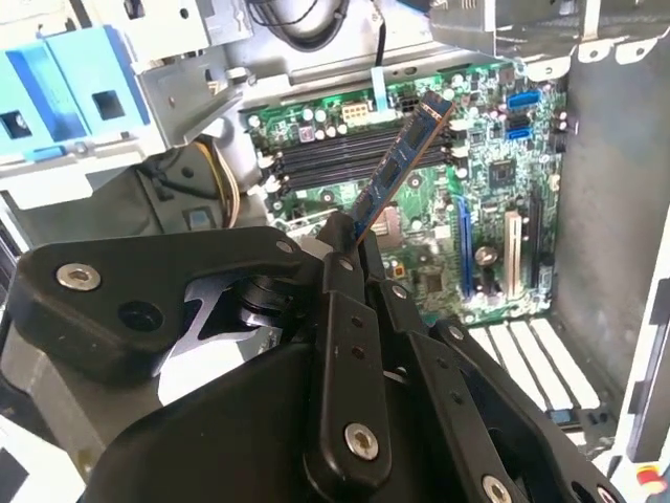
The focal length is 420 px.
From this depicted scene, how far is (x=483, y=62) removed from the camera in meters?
0.30

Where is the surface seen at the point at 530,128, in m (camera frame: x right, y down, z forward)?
(0.154, -0.096, 0.322)

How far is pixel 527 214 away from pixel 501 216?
0.02 m

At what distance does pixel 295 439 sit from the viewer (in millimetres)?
67

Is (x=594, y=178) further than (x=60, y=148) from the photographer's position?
Yes

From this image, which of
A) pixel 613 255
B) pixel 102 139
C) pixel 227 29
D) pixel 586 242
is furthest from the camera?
pixel 586 242

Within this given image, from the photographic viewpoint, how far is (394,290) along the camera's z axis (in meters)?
0.12

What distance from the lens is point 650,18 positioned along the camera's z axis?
0.645 feet

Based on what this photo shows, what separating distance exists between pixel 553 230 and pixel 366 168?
179mm

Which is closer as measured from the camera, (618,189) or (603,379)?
(618,189)

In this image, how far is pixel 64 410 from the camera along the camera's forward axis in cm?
6.3

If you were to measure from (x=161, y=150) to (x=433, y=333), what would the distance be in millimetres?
149

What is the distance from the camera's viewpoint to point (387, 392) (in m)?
0.09

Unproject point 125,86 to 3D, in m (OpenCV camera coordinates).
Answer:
(-0.085, -0.067, 0.167)

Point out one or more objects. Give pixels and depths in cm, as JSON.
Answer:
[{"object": "ram", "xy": [403, 157], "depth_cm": 14.0}]

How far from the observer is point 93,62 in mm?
162

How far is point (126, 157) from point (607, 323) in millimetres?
345

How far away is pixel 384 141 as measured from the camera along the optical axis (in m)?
0.33
